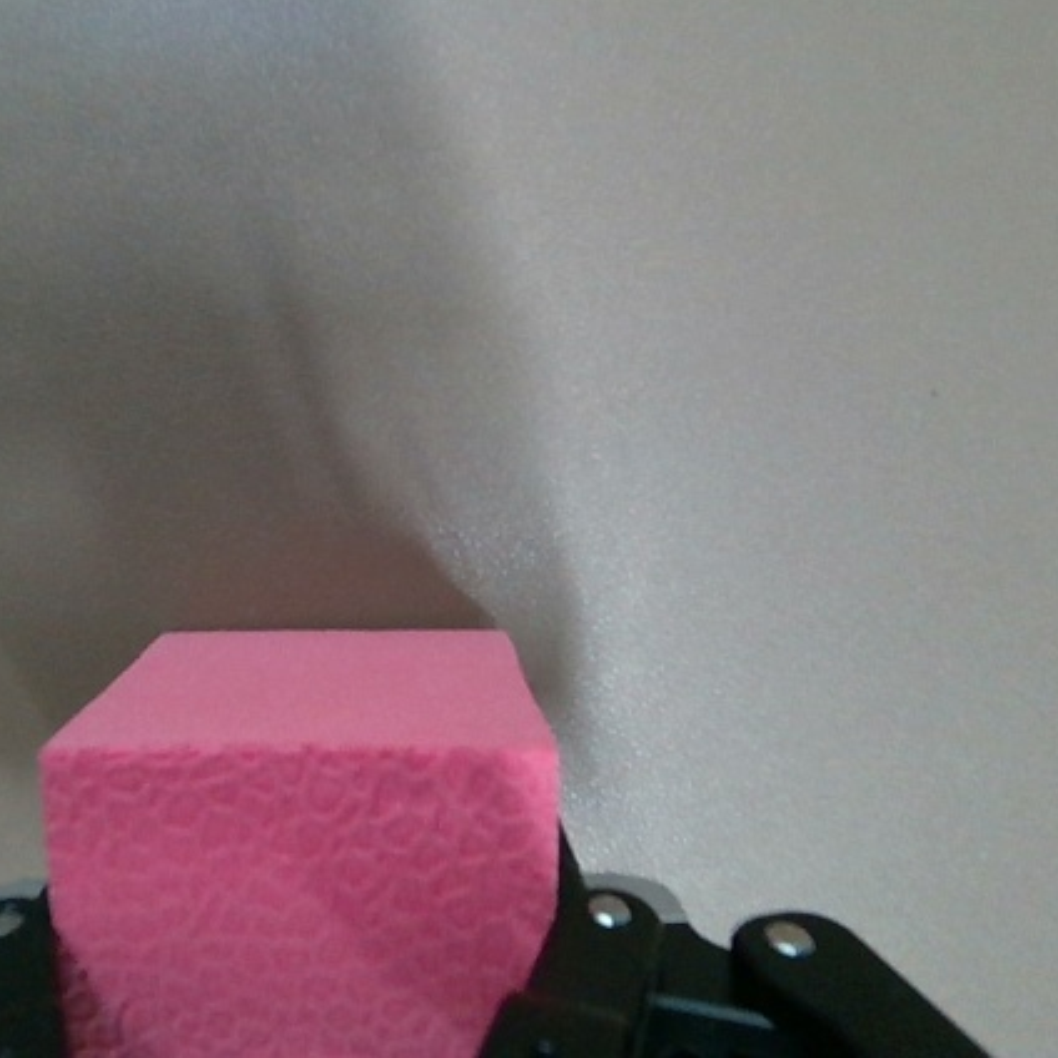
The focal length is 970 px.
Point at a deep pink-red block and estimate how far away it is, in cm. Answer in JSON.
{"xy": [303, 822], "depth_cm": 10.7}
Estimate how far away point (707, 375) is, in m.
0.167
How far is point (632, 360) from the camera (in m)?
0.166
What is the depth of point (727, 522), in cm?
16.9
